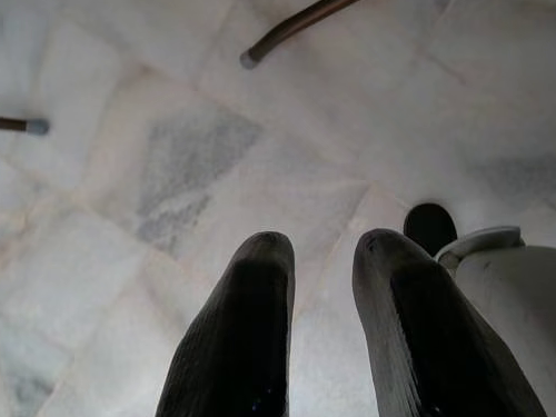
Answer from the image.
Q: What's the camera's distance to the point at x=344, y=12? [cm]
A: around 67.6 centimetres
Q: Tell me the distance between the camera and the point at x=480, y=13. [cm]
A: around 63.0 centimetres
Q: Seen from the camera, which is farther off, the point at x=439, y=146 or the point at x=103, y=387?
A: the point at x=103, y=387
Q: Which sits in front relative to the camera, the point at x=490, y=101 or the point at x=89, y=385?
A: the point at x=490, y=101
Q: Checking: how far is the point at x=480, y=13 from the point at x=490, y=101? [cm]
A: around 12.4 centimetres
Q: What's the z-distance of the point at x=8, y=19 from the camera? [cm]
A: around 87.4 centimetres
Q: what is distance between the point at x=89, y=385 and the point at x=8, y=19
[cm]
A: around 68.8 centimetres
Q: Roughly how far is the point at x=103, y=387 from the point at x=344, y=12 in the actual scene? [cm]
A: around 71.9 centimetres
